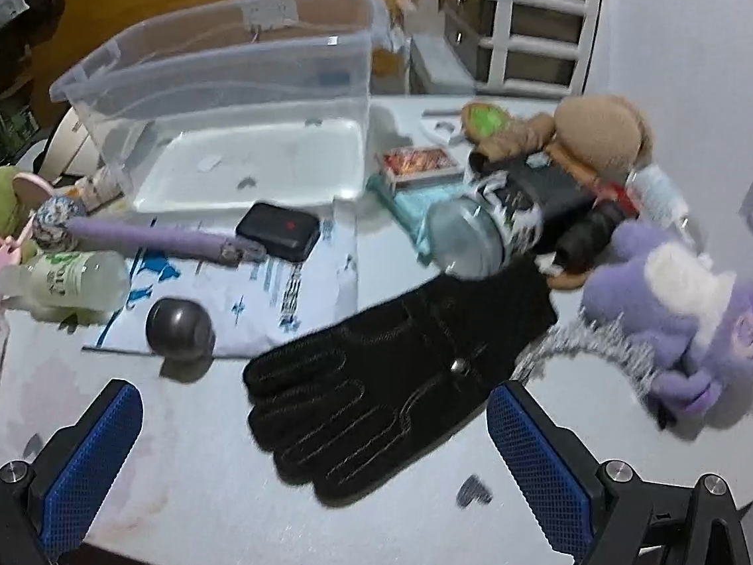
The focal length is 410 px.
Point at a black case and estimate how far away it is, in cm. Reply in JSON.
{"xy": [276, 229], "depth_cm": 41.6}
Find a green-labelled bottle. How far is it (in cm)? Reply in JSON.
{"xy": [73, 278], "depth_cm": 36.4}
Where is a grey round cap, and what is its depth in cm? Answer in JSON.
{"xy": [179, 331], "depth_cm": 31.9}
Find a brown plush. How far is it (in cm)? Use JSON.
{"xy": [598, 128], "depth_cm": 43.2}
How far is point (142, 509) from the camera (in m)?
0.263
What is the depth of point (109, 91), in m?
0.362
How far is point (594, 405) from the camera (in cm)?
27.5
